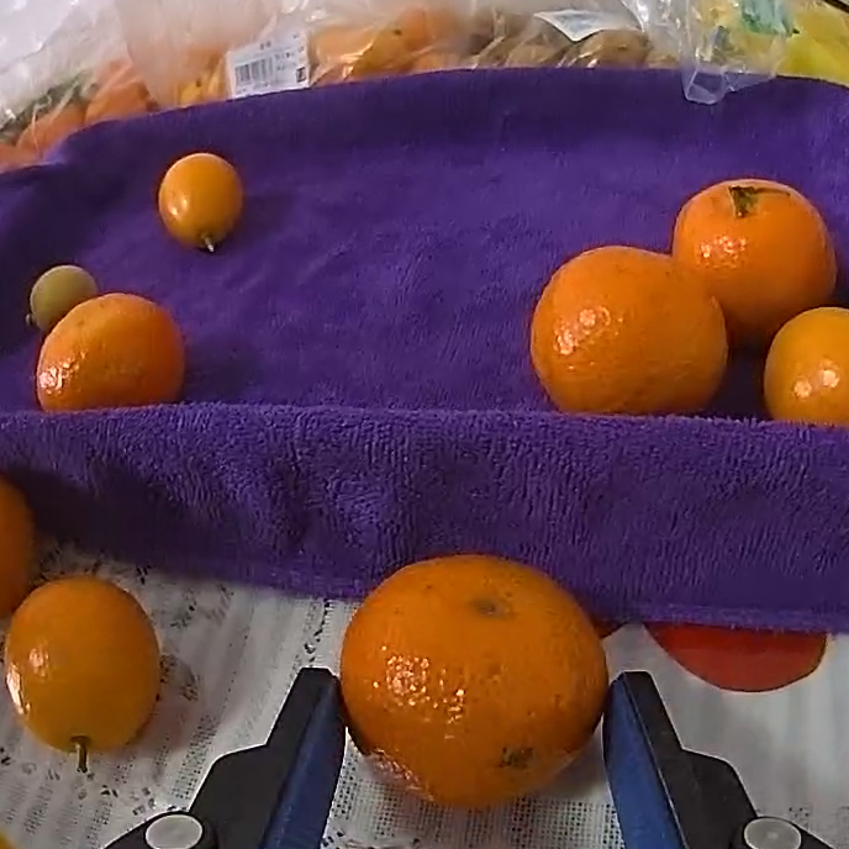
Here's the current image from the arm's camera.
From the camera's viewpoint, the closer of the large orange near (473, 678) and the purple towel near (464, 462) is the large orange.
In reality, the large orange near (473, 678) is 4cm wide.
